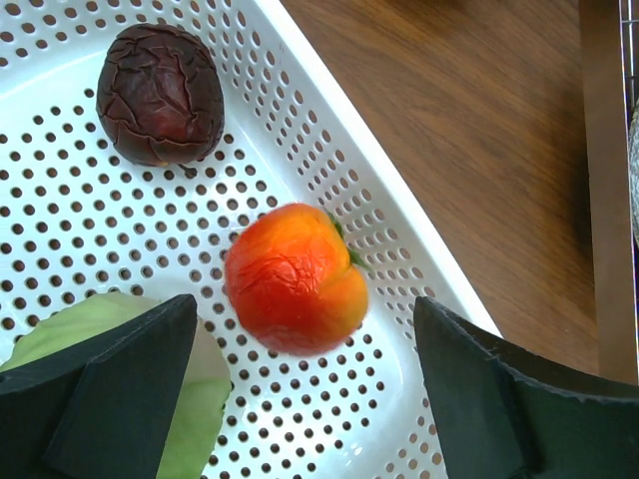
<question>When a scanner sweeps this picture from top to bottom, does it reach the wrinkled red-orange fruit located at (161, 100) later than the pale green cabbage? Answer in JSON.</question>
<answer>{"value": "no"}</answer>
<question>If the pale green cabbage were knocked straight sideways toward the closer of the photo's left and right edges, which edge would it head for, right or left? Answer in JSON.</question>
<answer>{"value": "left"}</answer>
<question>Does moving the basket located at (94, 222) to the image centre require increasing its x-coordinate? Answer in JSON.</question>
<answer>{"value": "yes"}</answer>
